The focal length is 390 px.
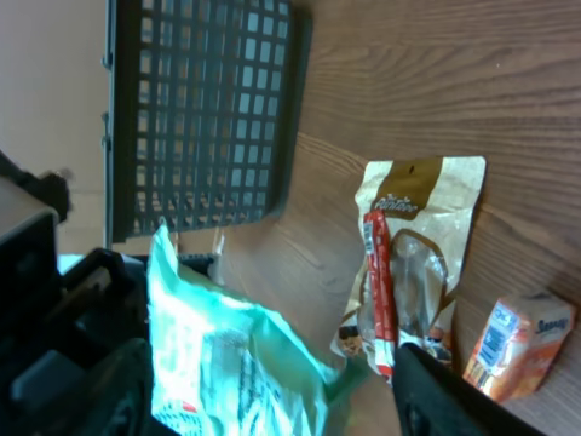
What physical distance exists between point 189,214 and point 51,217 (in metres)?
0.457

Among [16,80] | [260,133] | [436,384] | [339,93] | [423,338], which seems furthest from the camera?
[16,80]

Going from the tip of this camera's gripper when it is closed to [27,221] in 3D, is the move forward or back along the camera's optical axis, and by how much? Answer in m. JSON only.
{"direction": "forward", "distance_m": 0.019}

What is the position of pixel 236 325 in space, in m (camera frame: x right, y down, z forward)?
(-0.014, 0.028, 0.102)

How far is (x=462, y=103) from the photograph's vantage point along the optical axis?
0.341m

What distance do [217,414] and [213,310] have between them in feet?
0.105

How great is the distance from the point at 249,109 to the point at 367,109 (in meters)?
0.187

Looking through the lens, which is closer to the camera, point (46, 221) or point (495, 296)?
point (46, 221)

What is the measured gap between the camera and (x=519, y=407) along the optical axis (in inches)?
11.61

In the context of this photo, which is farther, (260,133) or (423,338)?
(260,133)

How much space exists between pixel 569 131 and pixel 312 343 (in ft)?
1.385

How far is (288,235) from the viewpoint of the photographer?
650mm

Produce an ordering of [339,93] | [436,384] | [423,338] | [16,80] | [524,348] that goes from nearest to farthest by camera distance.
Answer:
[436,384] < [524,348] < [423,338] < [339,93] < [16,80]

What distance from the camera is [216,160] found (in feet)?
1.858

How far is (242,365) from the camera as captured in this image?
0.101 metres

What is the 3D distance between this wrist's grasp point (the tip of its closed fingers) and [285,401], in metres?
0.012

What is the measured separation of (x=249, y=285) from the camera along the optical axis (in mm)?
813

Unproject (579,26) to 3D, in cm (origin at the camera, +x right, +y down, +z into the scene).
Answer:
(18.8, -12.5, 26.0)

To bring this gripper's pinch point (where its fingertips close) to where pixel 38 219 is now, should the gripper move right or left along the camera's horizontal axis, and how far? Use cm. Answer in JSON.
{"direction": "left", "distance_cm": 7.3}

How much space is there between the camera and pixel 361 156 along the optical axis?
0.470 metres

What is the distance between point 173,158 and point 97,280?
37.6 centimetres

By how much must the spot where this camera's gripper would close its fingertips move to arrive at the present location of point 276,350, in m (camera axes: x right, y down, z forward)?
(0.000, 0.000, 0.006)

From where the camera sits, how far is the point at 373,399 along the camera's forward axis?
0.449 m

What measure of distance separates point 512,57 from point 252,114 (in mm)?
353

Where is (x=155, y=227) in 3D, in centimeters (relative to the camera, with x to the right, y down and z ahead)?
(-19.3, 1.3, 55.2)

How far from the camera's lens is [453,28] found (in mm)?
349

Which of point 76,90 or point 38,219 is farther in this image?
point 76,90
